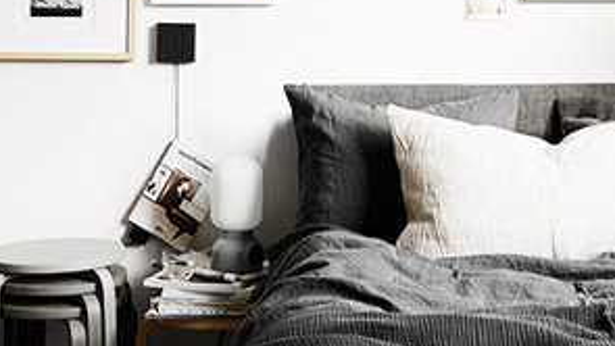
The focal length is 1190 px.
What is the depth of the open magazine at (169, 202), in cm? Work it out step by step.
Edge pixels: (200, 156), (150, 238)
Actual span ≈ 26.4 cm
Apparent span = √((200 − 150)² + (238 − 156)²) = 96 px
Depth = focal length × actual span ÷ apparent span = 1190 × 26.4 ÷ 96 = 327.2 cm
